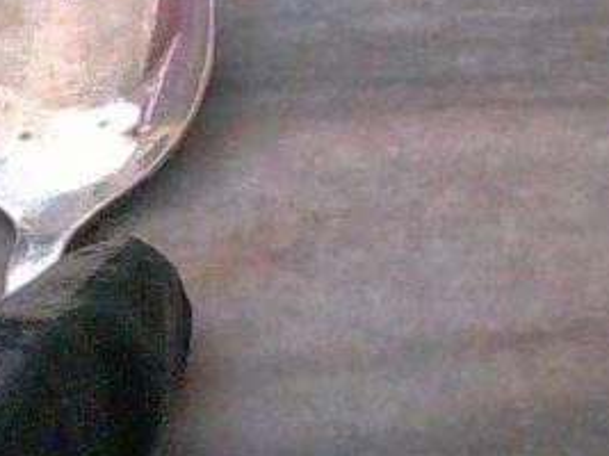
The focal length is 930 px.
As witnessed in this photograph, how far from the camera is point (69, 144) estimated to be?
11.6 cm

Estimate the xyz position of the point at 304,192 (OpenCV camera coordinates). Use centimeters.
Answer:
(0.0, -0.4, 11.1)

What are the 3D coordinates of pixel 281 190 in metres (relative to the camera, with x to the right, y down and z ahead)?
(-0.003, -0.005, 0.111)

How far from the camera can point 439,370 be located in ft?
0.313

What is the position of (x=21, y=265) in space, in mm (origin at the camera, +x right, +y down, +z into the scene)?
(-32, 4, 106)

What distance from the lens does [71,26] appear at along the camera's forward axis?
121mm

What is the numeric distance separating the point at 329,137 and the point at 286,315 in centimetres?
2.6

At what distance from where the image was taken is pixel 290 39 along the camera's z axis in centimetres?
12.6

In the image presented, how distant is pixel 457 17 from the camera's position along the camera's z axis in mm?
126

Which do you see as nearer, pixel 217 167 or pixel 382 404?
pixel 382 404

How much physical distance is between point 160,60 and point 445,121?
3.7cm

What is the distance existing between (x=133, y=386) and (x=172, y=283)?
0.013 meters

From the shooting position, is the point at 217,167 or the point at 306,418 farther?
the point at 217,167

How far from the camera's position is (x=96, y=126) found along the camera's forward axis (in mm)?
116

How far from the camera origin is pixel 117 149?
114mm

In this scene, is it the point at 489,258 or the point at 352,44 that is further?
the point at 352,44

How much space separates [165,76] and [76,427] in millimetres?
55

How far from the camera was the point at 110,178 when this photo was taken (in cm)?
11.3

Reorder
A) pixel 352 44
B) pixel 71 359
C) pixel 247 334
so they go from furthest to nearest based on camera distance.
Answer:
pixel 352 44
pixel 247 334
pixel 71 359

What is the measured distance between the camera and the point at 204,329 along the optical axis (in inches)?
3.99

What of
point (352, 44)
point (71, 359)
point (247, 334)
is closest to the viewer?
point (71, 359)

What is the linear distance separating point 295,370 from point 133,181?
3.2cm
